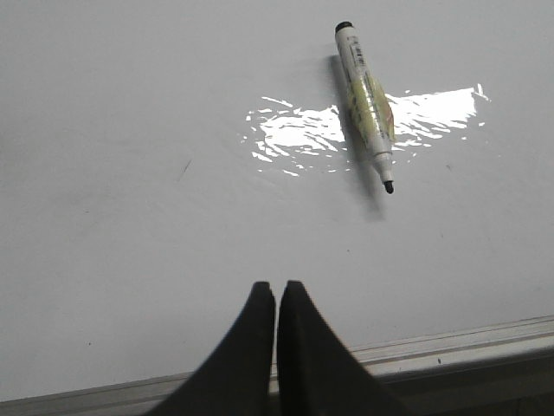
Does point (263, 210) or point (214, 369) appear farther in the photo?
point (263, 210)

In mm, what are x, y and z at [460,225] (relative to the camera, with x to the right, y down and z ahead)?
(118, 22, 276)

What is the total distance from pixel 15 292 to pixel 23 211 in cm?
5.1

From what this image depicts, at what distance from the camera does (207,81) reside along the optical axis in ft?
1.023

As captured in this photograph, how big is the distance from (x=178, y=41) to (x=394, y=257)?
220 millimetres

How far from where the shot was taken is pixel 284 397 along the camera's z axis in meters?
0.093

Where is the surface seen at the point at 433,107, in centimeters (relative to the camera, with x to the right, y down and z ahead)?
(11.2, -6.0, 30.9)

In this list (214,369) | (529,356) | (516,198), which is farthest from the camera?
(516,198)

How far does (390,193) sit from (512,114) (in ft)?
0.389

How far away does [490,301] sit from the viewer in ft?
0.849

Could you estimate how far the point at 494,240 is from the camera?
0.273m

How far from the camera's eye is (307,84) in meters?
0.314

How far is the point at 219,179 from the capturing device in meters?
0.284

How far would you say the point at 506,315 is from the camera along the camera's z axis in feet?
0.840

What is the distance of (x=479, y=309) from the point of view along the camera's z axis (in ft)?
0.842

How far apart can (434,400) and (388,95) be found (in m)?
0.199

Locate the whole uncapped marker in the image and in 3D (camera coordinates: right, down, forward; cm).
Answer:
(363, 103), at (5.8, -5.8, 28.6)

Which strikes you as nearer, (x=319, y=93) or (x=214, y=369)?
(x=214, y=369)
